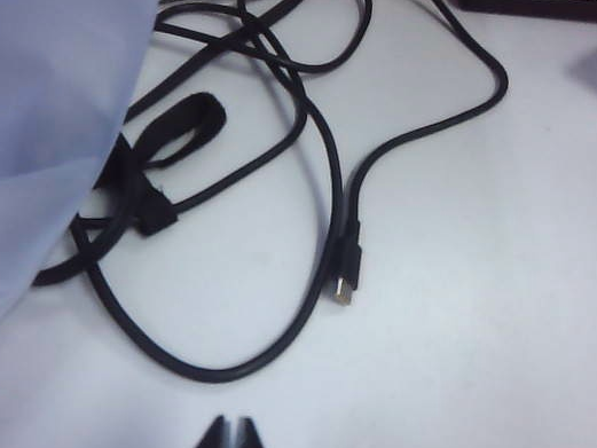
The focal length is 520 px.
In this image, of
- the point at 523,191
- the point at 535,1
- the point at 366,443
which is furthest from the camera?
the point at 535,1

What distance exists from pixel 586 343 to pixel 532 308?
20mm

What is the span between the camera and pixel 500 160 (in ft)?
0.775

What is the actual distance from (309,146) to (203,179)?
0.050 metres

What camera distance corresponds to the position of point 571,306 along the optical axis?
19.5 centimetres

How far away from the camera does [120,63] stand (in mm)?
209

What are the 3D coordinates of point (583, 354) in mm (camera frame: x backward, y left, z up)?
(-184, -98, -45)

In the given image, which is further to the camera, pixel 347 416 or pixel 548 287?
pixel 548 287

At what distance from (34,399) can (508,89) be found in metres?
0.248

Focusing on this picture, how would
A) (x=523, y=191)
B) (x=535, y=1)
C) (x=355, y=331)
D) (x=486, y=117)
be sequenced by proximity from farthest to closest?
(x=535, y=1) → (x=486, y=117) → (x=523, y=191) → (x=355, y=331)

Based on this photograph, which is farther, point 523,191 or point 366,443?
point 523,191

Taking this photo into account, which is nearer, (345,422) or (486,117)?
(345,422)

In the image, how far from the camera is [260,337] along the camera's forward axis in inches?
6.85

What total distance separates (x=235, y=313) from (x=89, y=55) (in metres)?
0.118

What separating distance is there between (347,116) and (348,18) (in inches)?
3.14

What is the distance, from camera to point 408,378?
6.77 inches

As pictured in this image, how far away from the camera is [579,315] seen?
0.632 feet

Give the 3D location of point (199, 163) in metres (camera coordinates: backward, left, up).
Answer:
(-0.217, 0.041, 0.026)

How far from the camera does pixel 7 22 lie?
20.3 cm

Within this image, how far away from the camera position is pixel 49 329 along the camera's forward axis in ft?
0.552

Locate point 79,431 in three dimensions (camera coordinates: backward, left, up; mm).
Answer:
(-151, 64, -60)

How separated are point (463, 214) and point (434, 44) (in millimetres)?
117

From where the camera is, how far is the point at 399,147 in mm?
236
